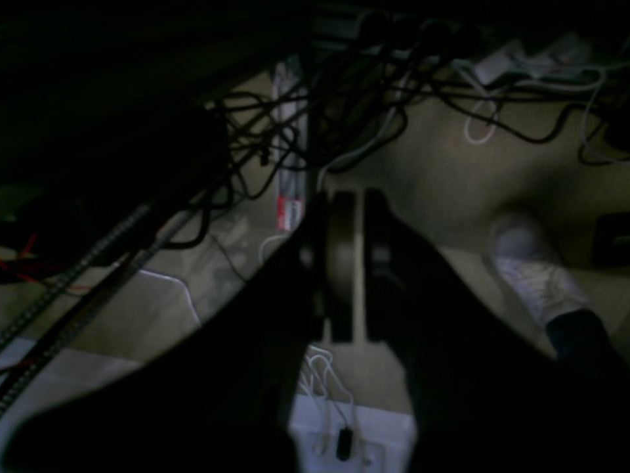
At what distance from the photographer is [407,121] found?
2.050 feet

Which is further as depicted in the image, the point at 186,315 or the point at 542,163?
the point at 186,315

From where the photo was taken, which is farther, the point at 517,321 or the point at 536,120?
the point at 517,321

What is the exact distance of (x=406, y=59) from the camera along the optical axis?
0.489 metres

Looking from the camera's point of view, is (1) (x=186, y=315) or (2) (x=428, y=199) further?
(1) (x=186, y=315)

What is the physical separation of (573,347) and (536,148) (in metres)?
0.343

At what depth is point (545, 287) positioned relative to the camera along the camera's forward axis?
0.611m

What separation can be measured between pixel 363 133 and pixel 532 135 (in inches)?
11.58

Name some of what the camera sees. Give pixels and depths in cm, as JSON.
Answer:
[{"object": "white shoe", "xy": [527, 262], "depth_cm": 61.8}]

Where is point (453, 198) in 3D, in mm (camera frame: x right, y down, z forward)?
(271, -75, 676)

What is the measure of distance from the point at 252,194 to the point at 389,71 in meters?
0.351

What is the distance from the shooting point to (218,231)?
0.820 meters

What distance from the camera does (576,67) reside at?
0.409 metres

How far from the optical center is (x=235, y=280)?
34.80 inches

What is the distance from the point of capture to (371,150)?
2.190ft

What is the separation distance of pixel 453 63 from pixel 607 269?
1.697 feet

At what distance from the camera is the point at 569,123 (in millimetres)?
562

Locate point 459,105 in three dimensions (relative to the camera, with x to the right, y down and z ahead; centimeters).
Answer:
(24.6, -22.4, 59.1)
